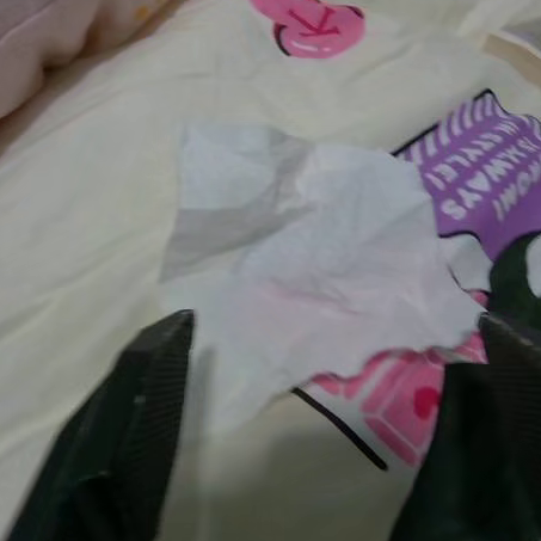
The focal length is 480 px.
the white paper at <307, 265> real width:
9 cm.
the white paper at <307, 265> range from camera:
16 cm.
